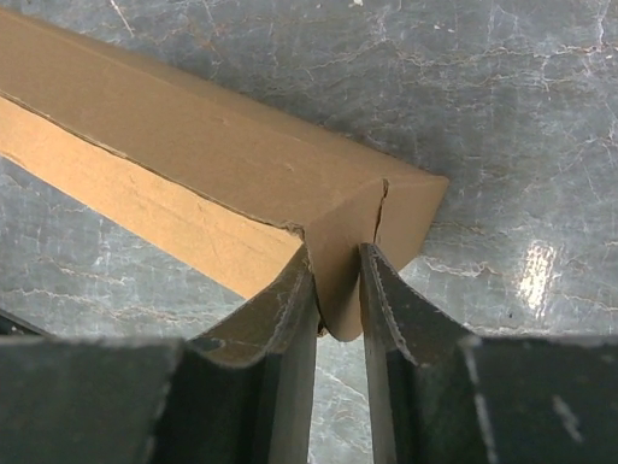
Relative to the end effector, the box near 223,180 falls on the left.
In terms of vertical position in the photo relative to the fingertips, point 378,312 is further down.
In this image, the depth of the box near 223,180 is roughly 0.162 m.
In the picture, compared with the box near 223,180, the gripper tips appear lower.
